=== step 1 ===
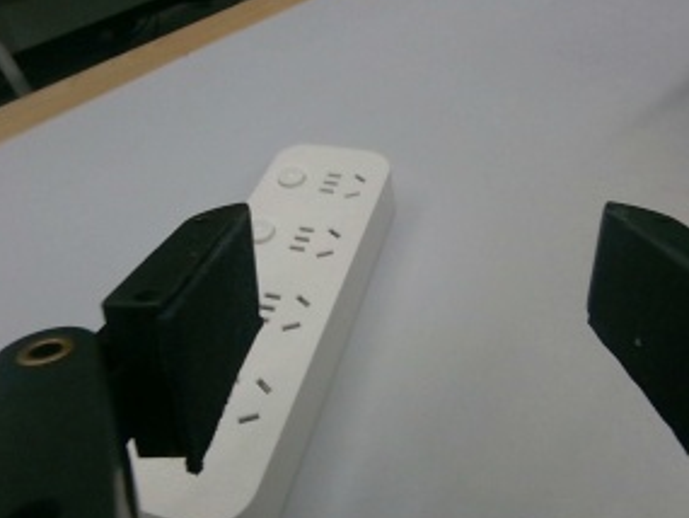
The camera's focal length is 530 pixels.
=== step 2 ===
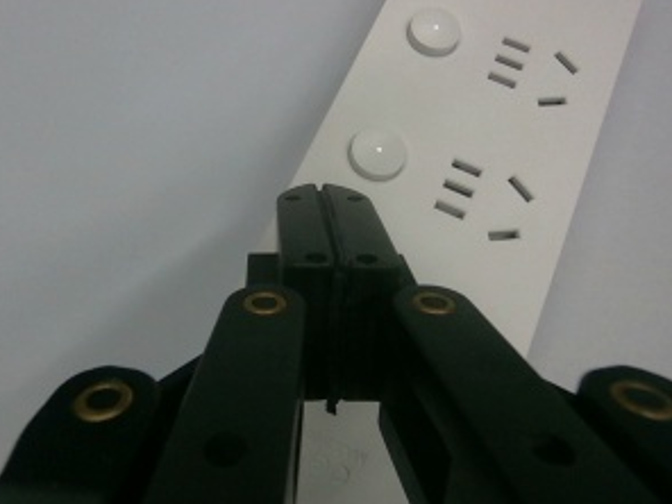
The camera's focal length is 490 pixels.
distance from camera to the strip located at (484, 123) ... 136 mm
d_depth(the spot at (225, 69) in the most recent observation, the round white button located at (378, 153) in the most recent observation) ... 43 mm
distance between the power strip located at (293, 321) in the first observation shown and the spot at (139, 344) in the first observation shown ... 149 mm
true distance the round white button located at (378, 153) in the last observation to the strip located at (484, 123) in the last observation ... 31 mm
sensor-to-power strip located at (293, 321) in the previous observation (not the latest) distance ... 225 mm
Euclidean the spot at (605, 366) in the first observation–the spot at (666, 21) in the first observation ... 368 mm
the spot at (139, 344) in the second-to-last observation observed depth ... 77 mm
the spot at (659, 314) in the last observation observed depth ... 156 mm
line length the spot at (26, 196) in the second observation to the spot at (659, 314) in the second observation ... 199 mm
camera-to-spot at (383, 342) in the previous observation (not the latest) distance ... 247 mm
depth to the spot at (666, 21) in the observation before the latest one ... 431 mm
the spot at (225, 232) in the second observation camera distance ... 152 mm
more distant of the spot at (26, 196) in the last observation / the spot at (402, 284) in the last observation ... the spot at (26, 196) in the last observation
